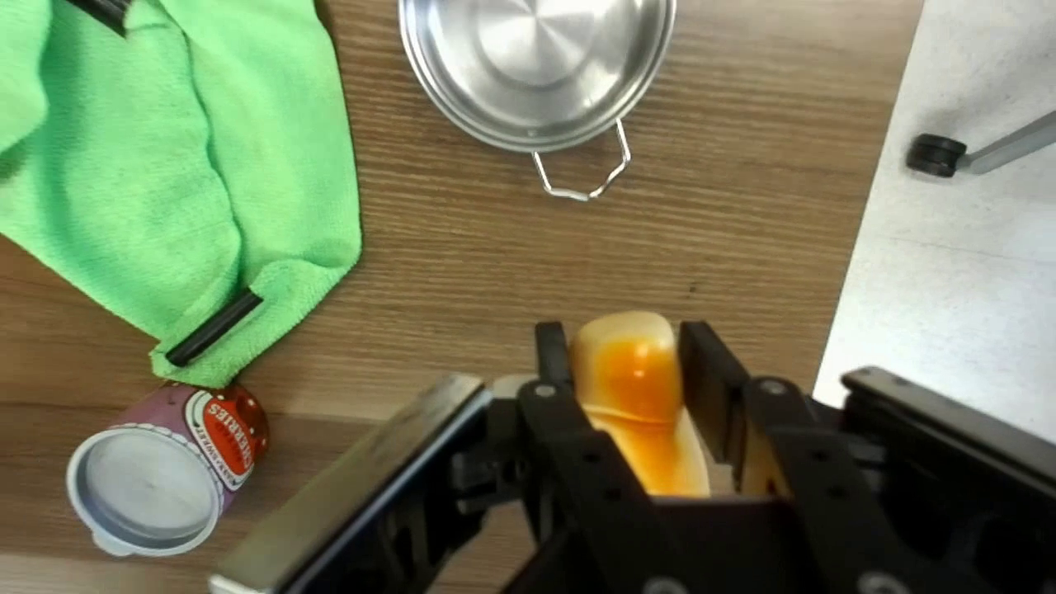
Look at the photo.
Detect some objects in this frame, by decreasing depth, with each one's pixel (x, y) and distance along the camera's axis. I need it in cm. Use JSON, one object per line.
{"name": "red and white can", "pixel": [160, 479], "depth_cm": 27.9}
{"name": "green cloth", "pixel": [184, 162], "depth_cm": 25.7}
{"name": "silver metal pot", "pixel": [535, 77], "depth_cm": 25.5}

